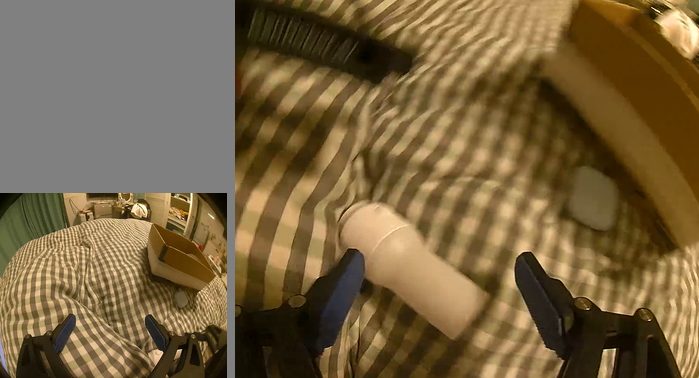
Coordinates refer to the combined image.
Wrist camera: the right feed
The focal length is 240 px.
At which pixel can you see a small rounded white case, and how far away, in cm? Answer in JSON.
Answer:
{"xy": [593, 198], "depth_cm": 17.6}

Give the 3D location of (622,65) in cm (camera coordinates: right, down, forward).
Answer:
(11.3, -8.5, 12.7)

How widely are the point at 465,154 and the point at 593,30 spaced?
0.456 ft

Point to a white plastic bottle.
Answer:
(413, 267)

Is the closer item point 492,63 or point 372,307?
point 372,307

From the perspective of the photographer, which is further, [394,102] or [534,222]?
[394,102]

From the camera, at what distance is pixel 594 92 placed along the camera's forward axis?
0.525ft

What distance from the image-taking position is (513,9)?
286 millimetres

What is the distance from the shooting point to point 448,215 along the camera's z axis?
156mm

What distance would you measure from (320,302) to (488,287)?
0.317 feet

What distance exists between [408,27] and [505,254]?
0.875 feet

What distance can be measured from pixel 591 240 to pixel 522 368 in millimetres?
108

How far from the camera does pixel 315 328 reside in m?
0.056

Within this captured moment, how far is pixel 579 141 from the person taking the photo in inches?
7.88

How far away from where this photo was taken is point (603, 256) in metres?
0.166

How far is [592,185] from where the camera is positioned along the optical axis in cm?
18.0

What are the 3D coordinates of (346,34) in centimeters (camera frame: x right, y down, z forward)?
(-4.3, -5.8, 6.8)

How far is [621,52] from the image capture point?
0.123 m

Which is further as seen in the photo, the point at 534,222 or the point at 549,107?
the point at 549,107
